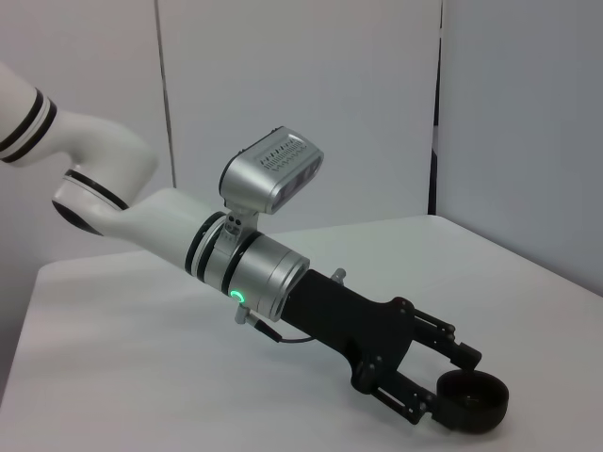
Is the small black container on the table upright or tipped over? It is upright, with its open top facing up.
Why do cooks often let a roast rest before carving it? Resting lets the juices settle back through the meat so that less runs out when it is cut.
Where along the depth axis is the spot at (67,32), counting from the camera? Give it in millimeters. Roughly 681 millimeters from the viewpoint.
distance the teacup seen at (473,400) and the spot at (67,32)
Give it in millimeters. 599 millimeters or so.
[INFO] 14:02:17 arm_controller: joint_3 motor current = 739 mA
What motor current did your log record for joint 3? 739 mA
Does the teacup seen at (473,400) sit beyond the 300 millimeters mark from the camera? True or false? True
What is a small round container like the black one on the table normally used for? A small round container like that is normally used for holding small items, food or liquid.
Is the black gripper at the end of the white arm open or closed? The gripper is open, with its two fingers spread apart.
